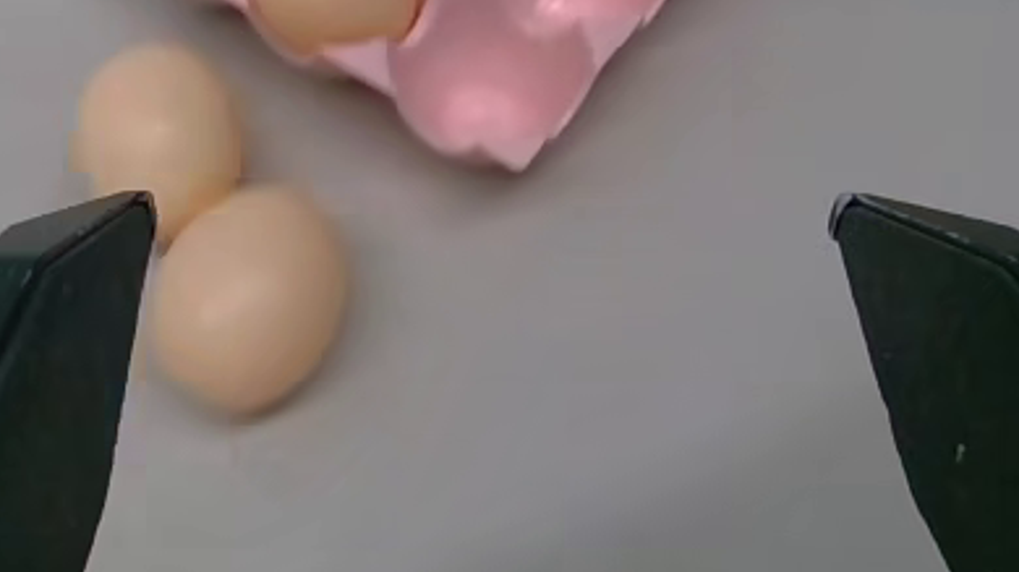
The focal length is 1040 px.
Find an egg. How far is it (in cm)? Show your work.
Location: (254, 278)
Endpoints: (183, 390), (316, 206)
Size in the image = √((316 − 183)² + (390 − 206)²) = 227 px
Physical size ≈ 4.5 cm
Distance = focal length × physical size / size in the image = 1040 × 4.5 / 227 = 20.6 cm
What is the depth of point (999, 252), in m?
0.079
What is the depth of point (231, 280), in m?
0.191
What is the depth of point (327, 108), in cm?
26.0
